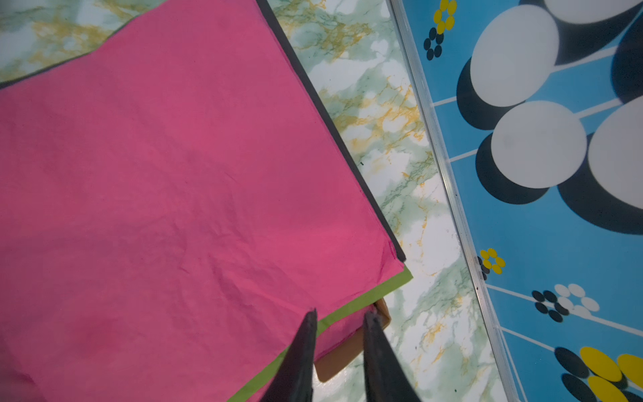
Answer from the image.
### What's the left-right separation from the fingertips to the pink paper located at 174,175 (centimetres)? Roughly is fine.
10cm to the left.

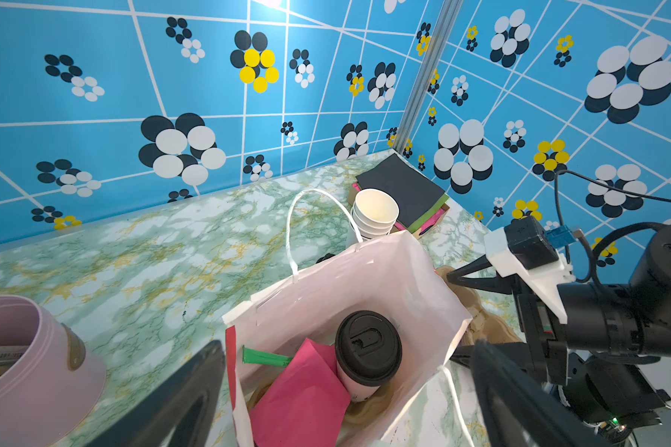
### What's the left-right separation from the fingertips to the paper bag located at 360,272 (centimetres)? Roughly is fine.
2cm to the right.

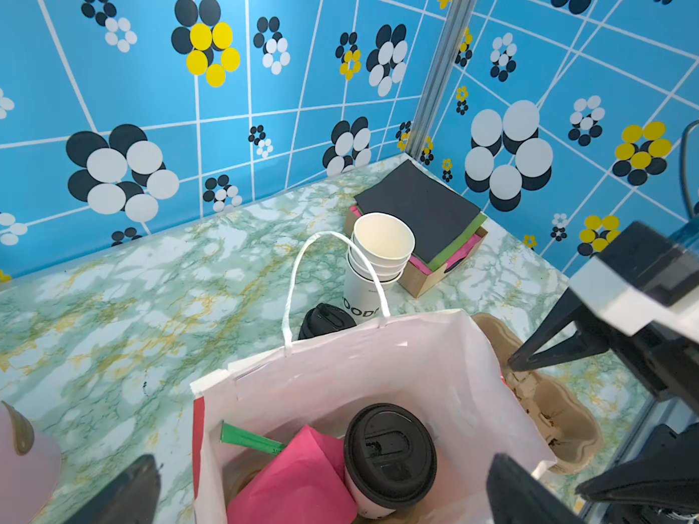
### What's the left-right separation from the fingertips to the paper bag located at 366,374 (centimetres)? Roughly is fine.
5cm to the right.

